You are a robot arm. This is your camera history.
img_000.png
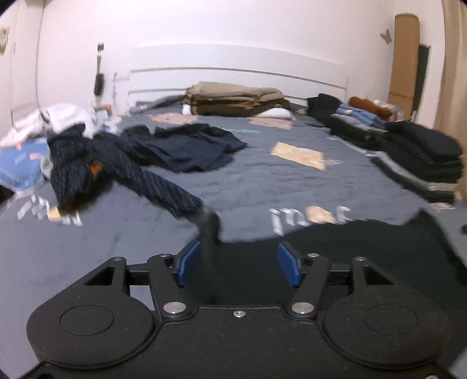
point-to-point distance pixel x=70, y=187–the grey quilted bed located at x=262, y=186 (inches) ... 17.4
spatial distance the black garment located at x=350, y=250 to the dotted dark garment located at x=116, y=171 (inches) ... 20.1
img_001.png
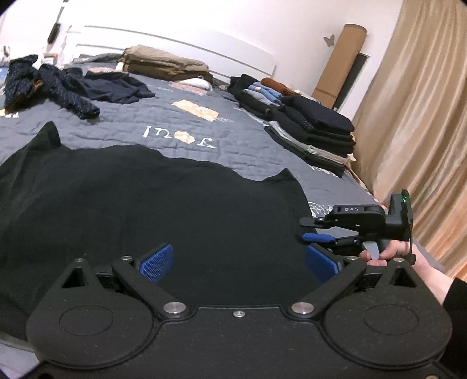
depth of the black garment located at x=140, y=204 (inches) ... 10.4
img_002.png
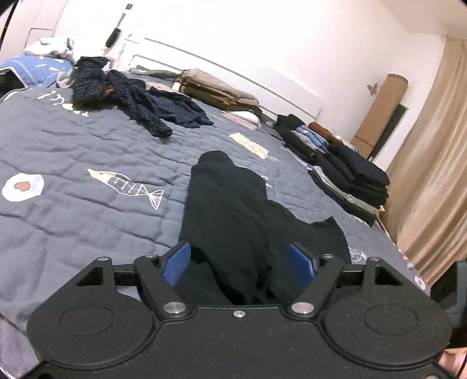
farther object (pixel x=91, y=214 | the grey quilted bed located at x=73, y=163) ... grey quilted bed located at x=73, y=163
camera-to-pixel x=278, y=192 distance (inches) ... 25.4
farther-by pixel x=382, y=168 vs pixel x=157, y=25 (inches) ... 16.1
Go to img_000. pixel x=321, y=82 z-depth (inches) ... 59.7
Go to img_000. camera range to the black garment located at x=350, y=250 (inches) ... 13.4
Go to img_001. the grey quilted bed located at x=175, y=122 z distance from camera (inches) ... 24.9
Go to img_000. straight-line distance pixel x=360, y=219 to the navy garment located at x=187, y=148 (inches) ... 20.1
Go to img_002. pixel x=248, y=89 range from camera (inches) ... 67.7
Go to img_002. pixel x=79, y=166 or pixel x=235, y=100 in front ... pixel x=79, y=166
